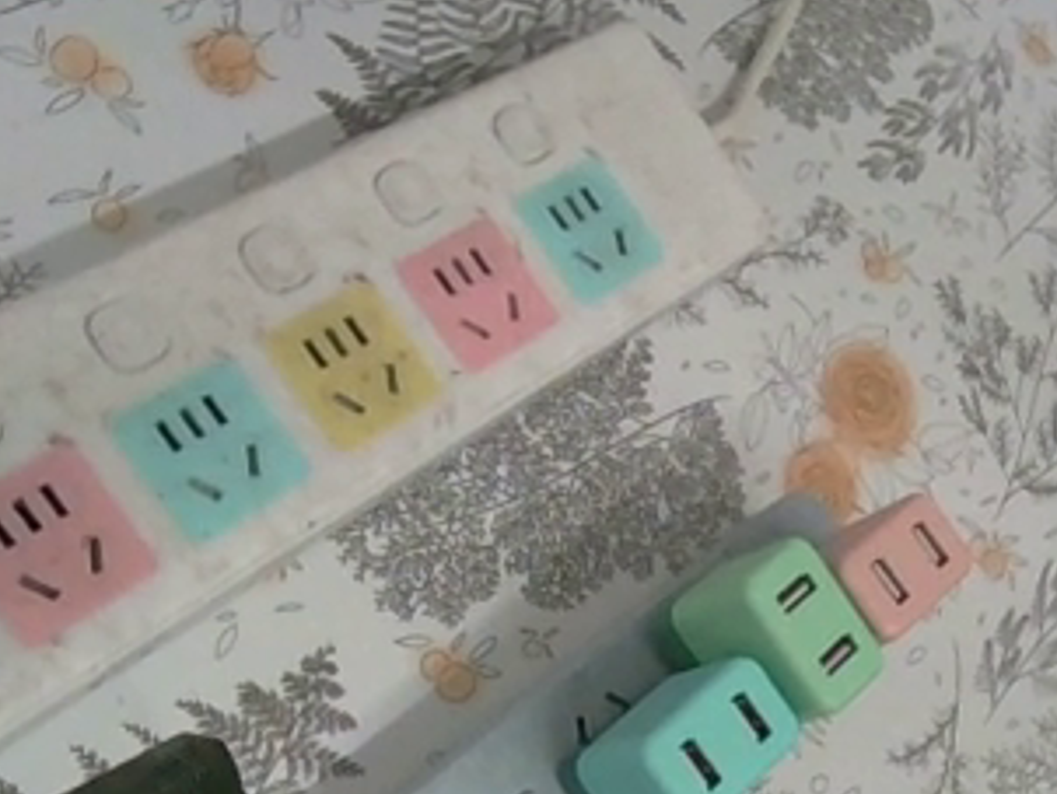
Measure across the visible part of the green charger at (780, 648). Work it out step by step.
Physical size ≈ 4.3 cm
Edge pixels: (724, 564), (825, 715)
Size in the image = √((825 - 724)² + (715 - 564)²) = 182 px
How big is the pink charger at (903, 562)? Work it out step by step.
Physical size ≈ 2.8 cm
Edge pixels: (871, 514), (933, 607)
Size in the image = √((933 - 871)² + (607 - 514)²) = 112 px
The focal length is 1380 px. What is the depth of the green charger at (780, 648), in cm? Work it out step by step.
Distance = focal length · physical size / size in the image = 1380 · 4.3 / 182 = 32.6 cm
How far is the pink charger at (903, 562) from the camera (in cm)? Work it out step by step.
Distance = focal length · physical size / size in the image = 1380 · 2.8 / 112 = 34.5 cm
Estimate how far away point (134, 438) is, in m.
0.303
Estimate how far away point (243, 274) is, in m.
0.323
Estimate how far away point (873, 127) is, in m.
0.487
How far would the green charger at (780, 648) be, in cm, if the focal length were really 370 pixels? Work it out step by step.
Distance = focal length · physical size / size in the image = 370 · 4.3 / 182 = 8.7 cm
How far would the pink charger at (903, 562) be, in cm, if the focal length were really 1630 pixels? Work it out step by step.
Distance = focal length · physical size / size in the image = 1630 · 2.8 / 112 = 40.8 cm
